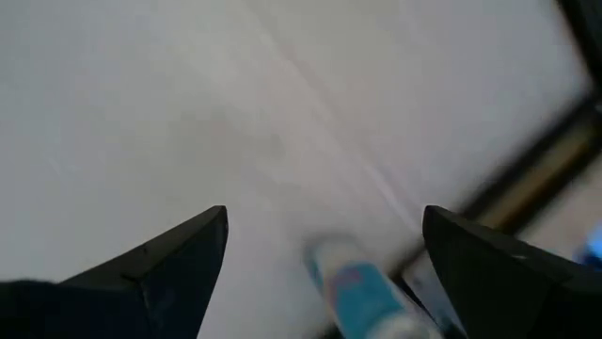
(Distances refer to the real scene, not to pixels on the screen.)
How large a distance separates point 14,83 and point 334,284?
11.42 inches

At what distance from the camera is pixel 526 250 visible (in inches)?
2.76

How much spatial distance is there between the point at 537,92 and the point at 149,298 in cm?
41.9

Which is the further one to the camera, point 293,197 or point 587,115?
point 587,115

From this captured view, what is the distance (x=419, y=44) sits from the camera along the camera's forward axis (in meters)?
0.30

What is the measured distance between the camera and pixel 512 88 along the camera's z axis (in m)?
0.33

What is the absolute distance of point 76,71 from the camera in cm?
23.7

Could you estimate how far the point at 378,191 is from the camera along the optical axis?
1.016 ft

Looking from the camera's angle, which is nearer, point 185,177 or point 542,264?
point 542,264

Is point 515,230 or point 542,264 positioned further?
point 515,230

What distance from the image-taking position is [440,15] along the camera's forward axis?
0.977ft

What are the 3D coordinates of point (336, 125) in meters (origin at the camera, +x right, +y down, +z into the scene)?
(0.034, -0.041, 0.290)

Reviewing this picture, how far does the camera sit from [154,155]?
25.8 cm

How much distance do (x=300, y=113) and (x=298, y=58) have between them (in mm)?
48

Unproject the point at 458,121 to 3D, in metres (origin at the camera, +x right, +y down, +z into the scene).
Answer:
(0.167, -0.051, 0.319)

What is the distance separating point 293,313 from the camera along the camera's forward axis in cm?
30.8

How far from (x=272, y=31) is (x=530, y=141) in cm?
30.9

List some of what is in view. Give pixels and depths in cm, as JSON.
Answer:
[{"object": "can", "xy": [362, 294], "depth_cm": 21.6}]
